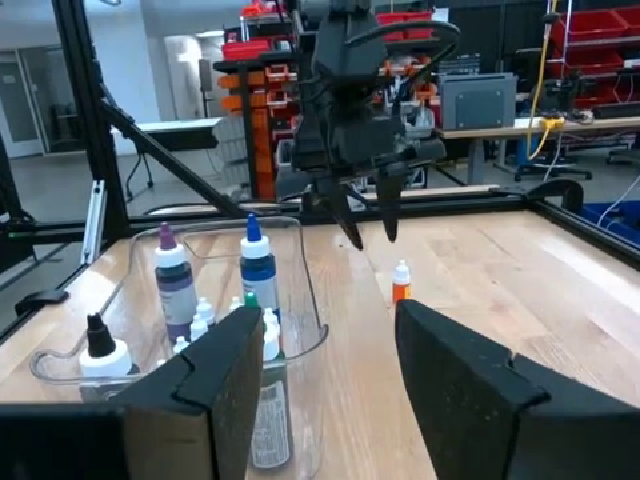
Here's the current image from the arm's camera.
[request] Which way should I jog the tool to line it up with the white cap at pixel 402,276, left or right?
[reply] The white cap at pixel 402,276? right.
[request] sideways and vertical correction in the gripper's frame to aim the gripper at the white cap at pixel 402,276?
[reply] It's 11.2 cm to the right and 14.5 cm down.
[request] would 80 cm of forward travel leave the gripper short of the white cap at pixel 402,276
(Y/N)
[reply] N
